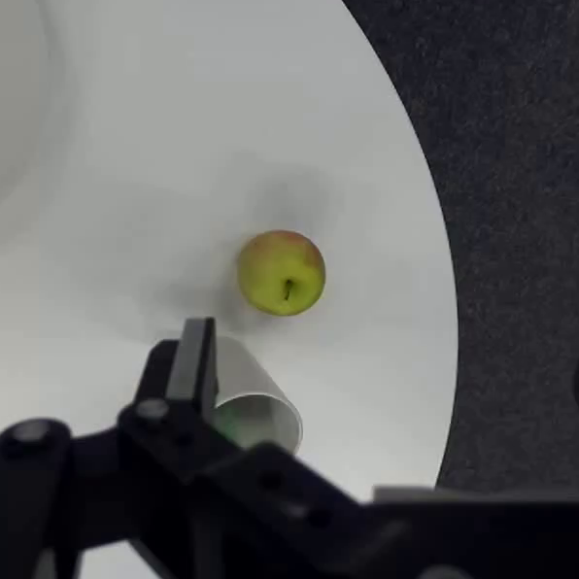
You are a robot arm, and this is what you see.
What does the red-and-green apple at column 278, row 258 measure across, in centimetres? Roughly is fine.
Around 7 centimetres, I'd say.
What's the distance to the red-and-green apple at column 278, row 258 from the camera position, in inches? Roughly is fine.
Around 20 inches.
